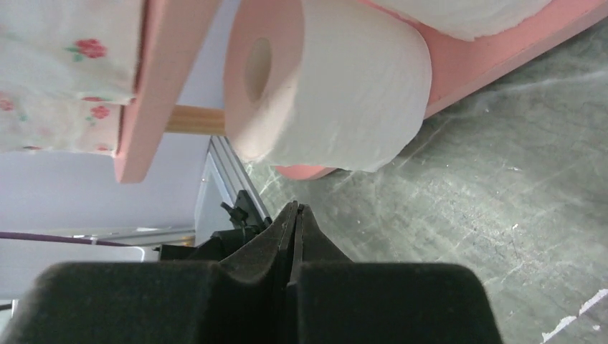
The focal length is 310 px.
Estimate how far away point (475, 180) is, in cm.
20.8
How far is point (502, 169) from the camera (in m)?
0.194
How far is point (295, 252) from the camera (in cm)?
8.7
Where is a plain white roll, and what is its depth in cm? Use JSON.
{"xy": [328, 67], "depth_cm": 15.5}
